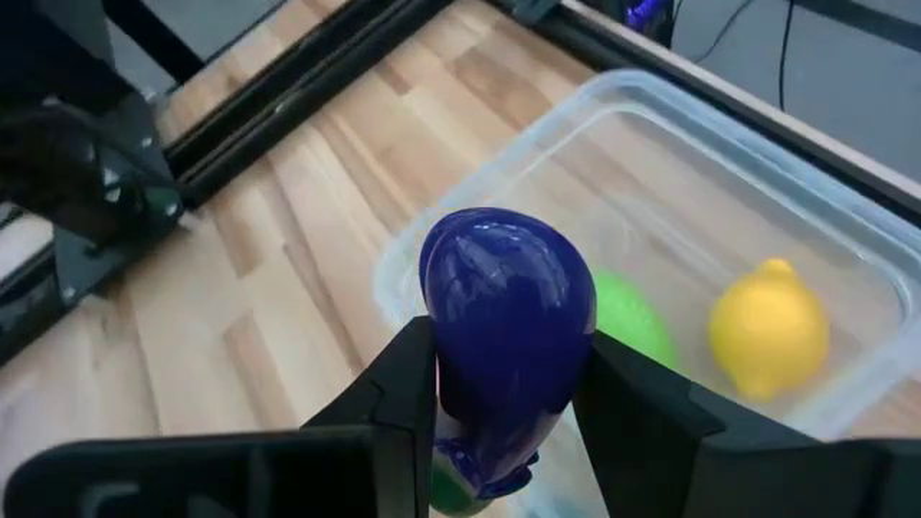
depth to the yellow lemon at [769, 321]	7.5 inches.
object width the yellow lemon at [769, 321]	1.8 inches.
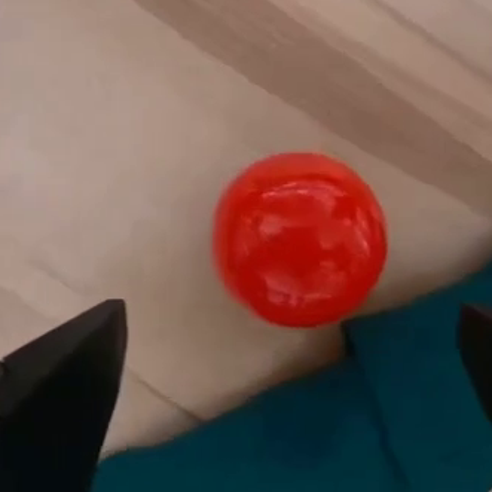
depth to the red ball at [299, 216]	5.6 inches.
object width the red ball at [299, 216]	2.0 inches.
